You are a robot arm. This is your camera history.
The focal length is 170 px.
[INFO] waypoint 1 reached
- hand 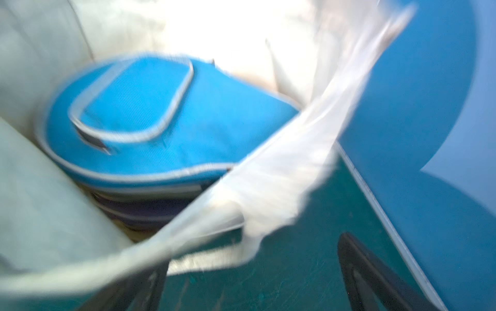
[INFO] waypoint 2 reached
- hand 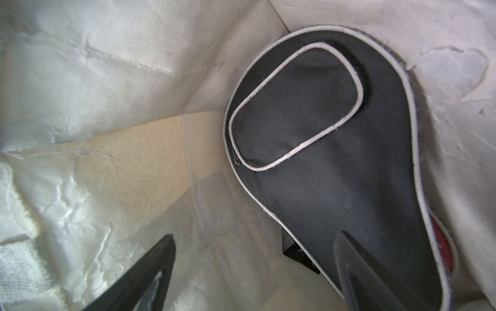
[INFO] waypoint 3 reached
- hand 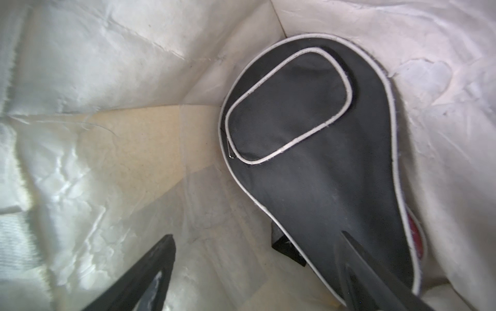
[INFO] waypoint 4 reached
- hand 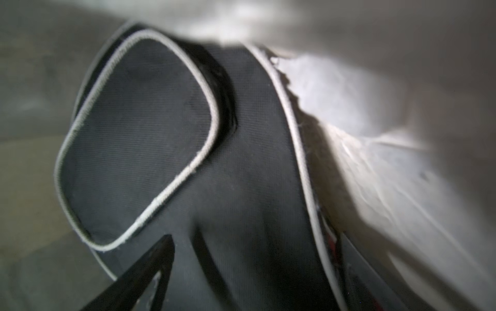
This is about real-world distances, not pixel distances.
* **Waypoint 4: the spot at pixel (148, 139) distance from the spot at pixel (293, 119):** 8.4 centimetres
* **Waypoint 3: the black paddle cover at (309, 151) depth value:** 19.2 centimetres
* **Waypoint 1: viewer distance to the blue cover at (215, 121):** 19.3 centimetres
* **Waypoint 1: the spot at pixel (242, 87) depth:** 22.7 centimetres
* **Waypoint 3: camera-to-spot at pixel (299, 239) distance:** 20.8 centimetres
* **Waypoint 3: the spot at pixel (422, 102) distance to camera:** 13.8 centimetres
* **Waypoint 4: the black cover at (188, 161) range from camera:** 10.0 centimetres
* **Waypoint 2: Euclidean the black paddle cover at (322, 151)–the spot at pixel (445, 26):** 11.1 centimetres
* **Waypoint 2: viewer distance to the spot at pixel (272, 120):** 20.6 centimetres
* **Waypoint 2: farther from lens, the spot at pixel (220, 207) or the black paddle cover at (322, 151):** The spot at pixel (220, 207)
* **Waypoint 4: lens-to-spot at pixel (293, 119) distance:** 8.9 centimetres
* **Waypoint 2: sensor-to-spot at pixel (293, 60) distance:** 19.1 centimetres
